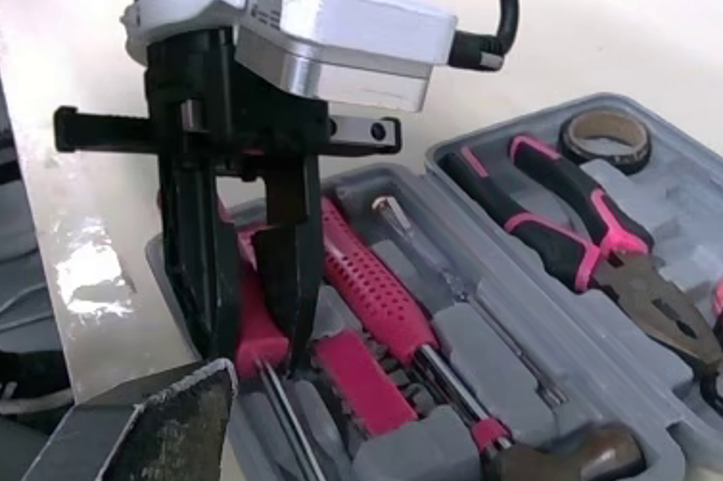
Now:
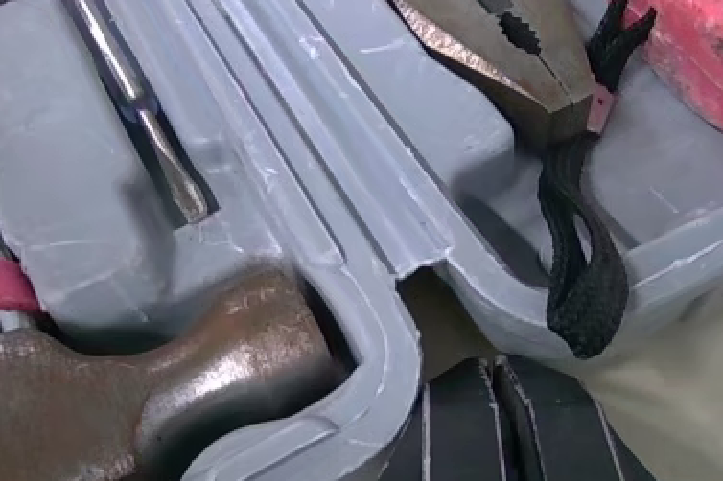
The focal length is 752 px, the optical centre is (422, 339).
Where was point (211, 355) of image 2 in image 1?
[600, 453]
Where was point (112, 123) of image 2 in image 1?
[521, 363]
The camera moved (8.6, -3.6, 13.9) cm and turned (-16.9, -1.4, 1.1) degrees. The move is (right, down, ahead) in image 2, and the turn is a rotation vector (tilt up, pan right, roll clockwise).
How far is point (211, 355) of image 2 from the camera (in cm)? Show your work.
Match in image 1: (600, 453)
Lens distortion: small
Without the rotation = (600, 453) rotated by (16.9, 1.4, -1.1) degrees = (620, 226)
Shift in x = 620 - 211 = 409 px
Pixels from centre = 620 - 422 = 198 px
Depth = (focal length * move right - pixels from centre * move ahead) / shift = (752 * 8.6 - 198 * 13.9) / 409 = (6467.2 - 2752.2) / 409 = 3715 / 409 = 9.1 cm
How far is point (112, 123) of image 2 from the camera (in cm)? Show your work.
Match in image 1: (521, 363)
Lens distortion: small
Without the rotation = (521, 363) rotated by (16.9, 1.4, -1.1) degrees = (542, 134)
Shift in x = 542 - 112 = 430 px
Pixels from centre = 542 - 422 = 120 px
Depth = (focal length * move right - pixels from centre * move ahead) / shift = (752 * 8.6 - 120 * 13.9) / 430 = (6467.2 - 1668) / 430 = 4799.2 / 430 = 11.2 cm
